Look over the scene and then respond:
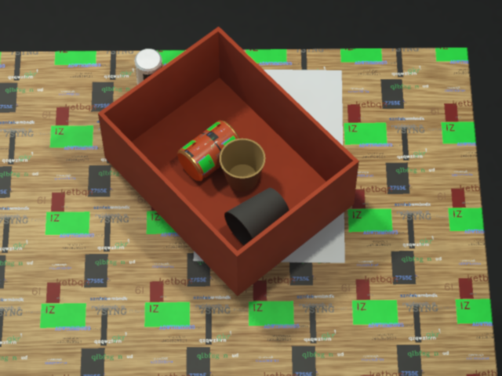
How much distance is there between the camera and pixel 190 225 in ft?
9.902

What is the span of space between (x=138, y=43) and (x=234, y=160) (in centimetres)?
124.3

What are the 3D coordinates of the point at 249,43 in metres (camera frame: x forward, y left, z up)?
(4.334, 0.005, 0.388)

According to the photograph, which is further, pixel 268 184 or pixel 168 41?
pixel 168 41

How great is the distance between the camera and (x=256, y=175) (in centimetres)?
309.9

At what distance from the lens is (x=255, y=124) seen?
127.24 inches

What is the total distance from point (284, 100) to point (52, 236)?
51.7cm

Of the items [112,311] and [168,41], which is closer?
[112,311]

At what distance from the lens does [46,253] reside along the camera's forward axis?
10.158 ft

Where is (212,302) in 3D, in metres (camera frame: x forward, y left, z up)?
(3.047, 0.072, -0.216)

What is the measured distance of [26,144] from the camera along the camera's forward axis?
3.212m

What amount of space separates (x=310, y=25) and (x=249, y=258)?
5.013 ft

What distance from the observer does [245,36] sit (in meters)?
4.345

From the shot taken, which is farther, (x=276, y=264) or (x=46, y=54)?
(x=46, y=54)

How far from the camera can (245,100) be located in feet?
10.650

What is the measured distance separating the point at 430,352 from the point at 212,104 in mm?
677

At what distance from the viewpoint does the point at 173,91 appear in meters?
3.185
